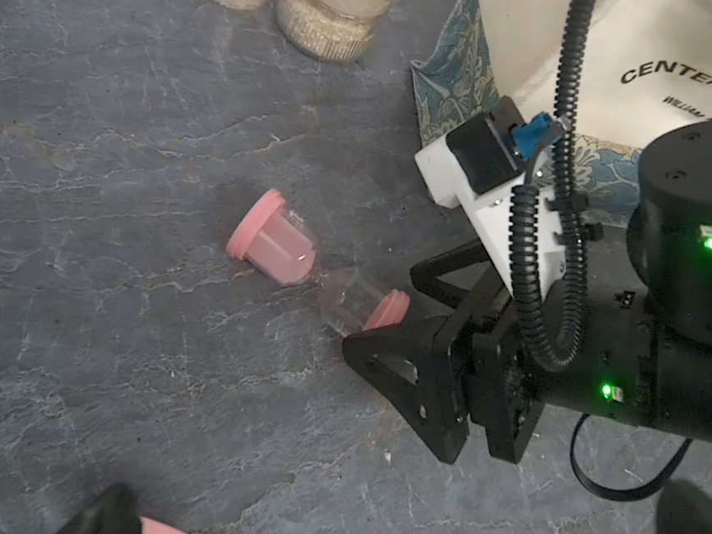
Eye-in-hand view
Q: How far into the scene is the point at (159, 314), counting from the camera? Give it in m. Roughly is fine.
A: It's 0.31 m away.
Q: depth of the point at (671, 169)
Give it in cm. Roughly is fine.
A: I'd estimate 18 cm.
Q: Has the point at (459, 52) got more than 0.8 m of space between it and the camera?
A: no
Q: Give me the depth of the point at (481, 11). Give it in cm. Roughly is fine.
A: About 37 cm from the camera.
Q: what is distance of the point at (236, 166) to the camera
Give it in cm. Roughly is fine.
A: 36 cm, roughly.
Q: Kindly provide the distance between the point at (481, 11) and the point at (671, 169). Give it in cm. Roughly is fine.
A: Around 24 cm.
